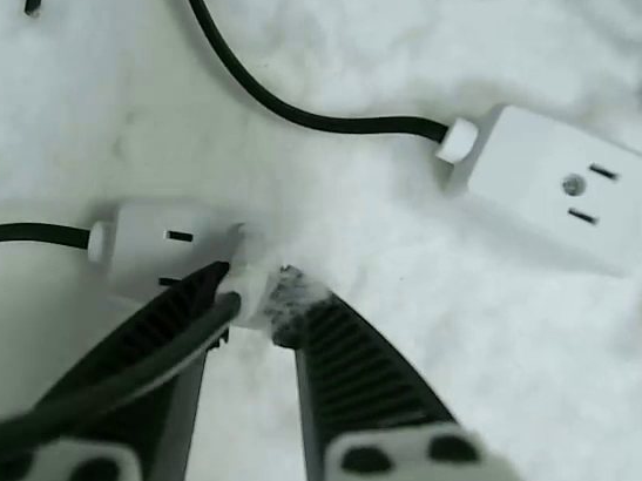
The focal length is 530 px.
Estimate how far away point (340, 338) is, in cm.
10.8
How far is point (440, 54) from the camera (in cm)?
14.5
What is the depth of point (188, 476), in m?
0.144
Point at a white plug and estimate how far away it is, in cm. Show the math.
Position in the image: (543, 175)
Edge pixels: (537, 235), (579, 131)
Size in pixels = sqrt((579 - 537)**2 + (235 - 131)**2) = 112 px
Physical size ~ 2.7 cm
Distance = focal length * physical size / size in pixels = 530 * 2.7 / 112 = 12.8 cm
